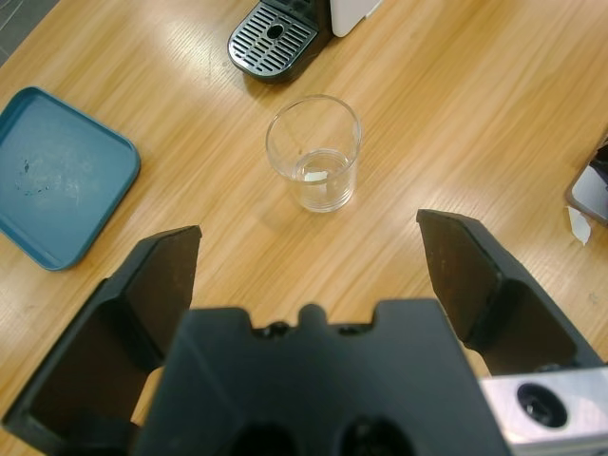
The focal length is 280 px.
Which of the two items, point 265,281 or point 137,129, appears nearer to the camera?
point 265,281

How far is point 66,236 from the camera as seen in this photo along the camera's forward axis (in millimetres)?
320

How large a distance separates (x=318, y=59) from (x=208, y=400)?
358 millimetres

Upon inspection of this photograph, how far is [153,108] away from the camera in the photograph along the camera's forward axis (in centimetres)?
33.5

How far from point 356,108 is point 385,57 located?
0.220ft

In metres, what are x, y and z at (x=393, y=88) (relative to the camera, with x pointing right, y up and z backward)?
(0.088, 0.166, -0.296)

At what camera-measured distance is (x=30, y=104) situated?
1.190 feet

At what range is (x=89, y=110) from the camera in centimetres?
34.9

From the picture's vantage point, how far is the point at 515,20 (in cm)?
29.0

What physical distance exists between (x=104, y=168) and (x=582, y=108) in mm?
511

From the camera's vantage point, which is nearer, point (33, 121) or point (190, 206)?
point (190, 206)

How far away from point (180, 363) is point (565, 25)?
0.452 m

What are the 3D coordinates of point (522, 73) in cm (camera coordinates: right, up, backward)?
(21.4, 17.4, -28.0)

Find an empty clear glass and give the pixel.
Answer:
(313,153)

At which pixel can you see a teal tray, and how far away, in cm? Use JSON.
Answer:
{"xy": [60, 175], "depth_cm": 33.5}

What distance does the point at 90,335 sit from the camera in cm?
6.7

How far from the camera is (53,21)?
391mm

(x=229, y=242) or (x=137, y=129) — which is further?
(x=137, y=129)

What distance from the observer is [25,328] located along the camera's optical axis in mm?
310
